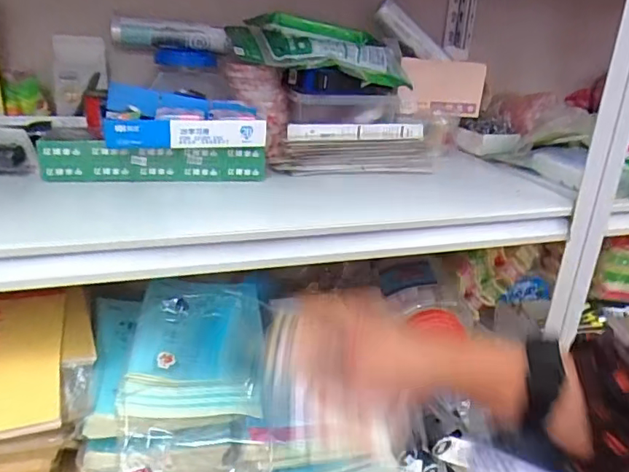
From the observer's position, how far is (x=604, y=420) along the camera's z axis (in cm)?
32.9

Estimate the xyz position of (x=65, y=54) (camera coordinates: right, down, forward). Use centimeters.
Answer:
(-41.5, -30.4, 85.2)

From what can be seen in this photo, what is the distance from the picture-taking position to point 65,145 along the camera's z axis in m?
0.73

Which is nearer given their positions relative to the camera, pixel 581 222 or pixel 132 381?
pixel 132 381

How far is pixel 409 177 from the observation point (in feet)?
2.88

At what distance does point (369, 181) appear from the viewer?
0.86m

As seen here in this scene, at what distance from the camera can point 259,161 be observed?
785 millimetres

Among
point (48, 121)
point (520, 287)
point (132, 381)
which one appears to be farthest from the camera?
point (520, 287)

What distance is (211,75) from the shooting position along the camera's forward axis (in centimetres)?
86.1

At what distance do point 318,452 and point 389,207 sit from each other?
0.41m

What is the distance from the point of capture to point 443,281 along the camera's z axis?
1.11m

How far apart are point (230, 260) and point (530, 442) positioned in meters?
0.39

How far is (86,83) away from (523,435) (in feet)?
2.75

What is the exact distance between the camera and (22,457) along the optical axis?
0.68m

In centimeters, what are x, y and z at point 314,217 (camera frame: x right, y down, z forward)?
(0.0, -3.3, 86.8)

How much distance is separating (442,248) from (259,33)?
46.4 cm

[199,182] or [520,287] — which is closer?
[199,182]

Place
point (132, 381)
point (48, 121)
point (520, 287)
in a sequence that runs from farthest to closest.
1. point (520, 287)
2. point (48, 121)
3. point (132, 381)

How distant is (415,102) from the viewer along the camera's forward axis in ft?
3.09

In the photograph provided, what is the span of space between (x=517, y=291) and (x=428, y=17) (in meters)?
0.71

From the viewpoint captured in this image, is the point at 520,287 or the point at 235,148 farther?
the point at 520,287

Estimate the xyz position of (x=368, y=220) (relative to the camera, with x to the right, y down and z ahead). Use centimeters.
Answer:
(9.5, -2.7, 88.8)

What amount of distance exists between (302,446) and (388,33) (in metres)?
0.71
